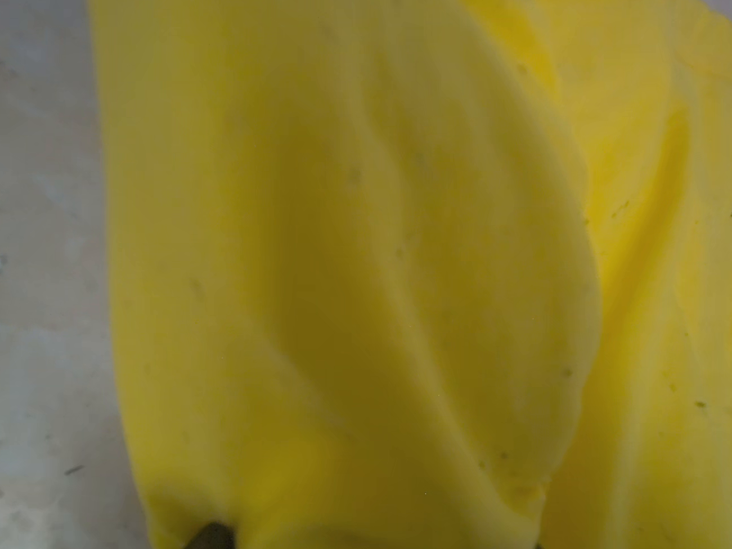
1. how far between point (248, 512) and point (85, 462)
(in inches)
1.7
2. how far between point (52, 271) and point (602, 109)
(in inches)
7.0
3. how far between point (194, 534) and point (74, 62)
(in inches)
4.0
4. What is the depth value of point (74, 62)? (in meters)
0.089
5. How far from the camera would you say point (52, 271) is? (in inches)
3.3
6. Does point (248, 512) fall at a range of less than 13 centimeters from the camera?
Yes.
